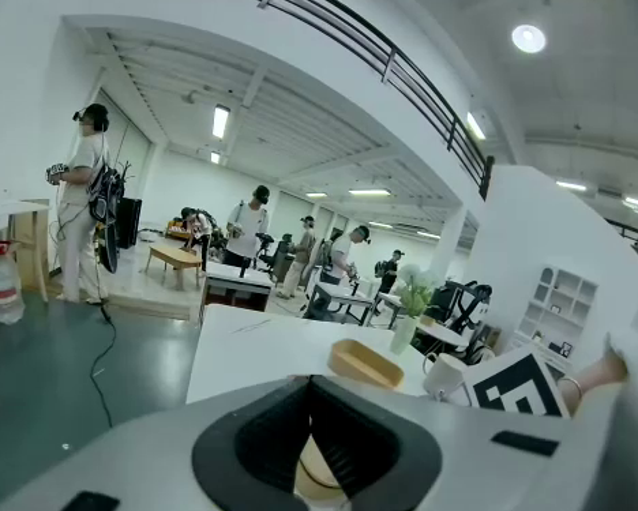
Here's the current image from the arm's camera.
Q: How much further away from here is point (x=464, y=142) than point (x=237, y=104)? (in cm) Return JSON.
A: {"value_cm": 49}
Q: Please identify which of point (x=188, y=183) and point (x=492, y=324) is nearest the camera. Return JSON.
A: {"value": "point (x=492, y=324)"}
Q: Distance of point (x=184, y=292) from the lens? (in cm) Return JSON.
A: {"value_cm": 251}
Q: Quick check: how far is point (x=464, y=142) from point (x=201, y=98)? (in cm) Return JSON.
A: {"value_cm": 424}
